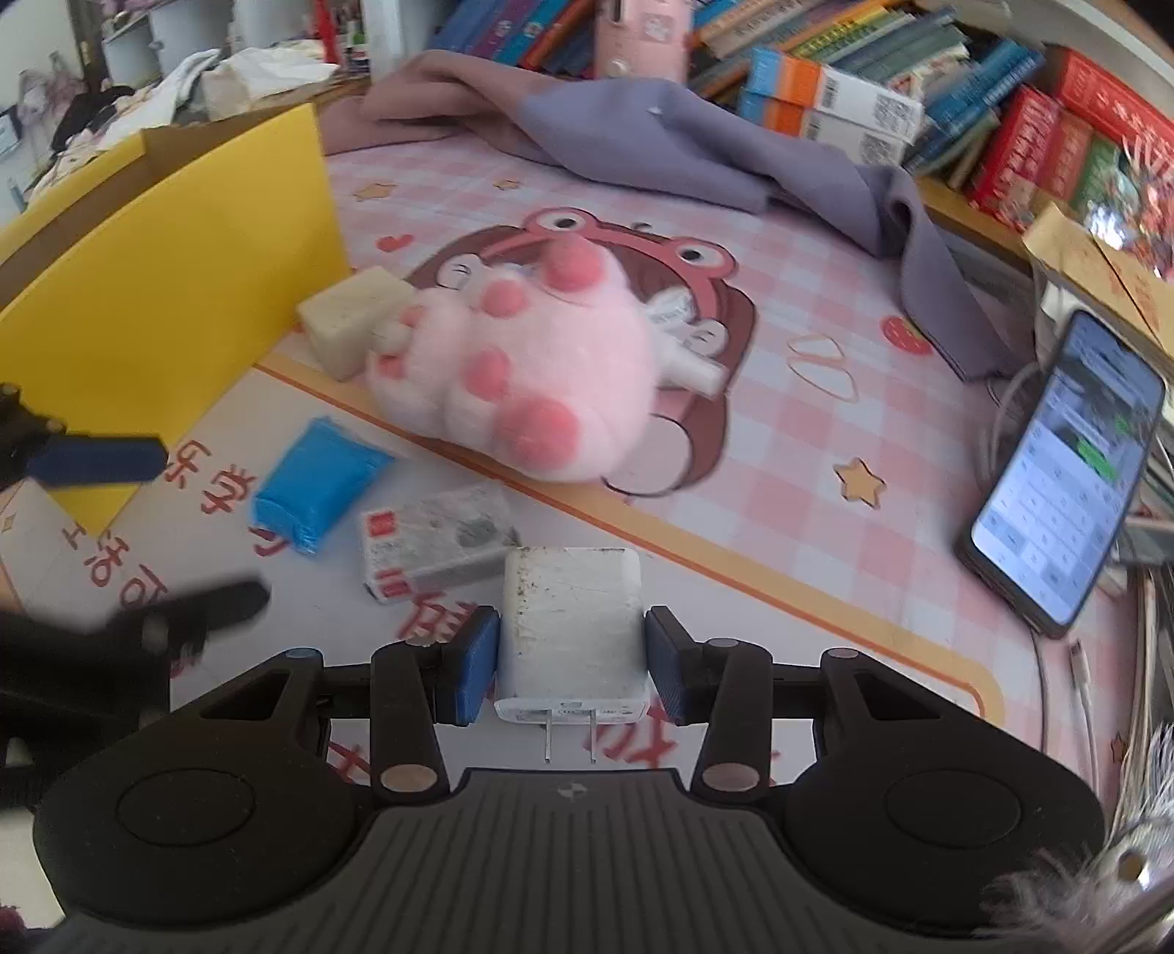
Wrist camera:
<question>What is the Euclidean distance between the blue packet at (328,468) and the phone at (1033,534)?</question>
<answer>Straight line: 29.7 cm.</answer>
<question>Hey, how wide's the pink plush pig?</question>
<answer>Best guess: 9.3 cm.</answer>
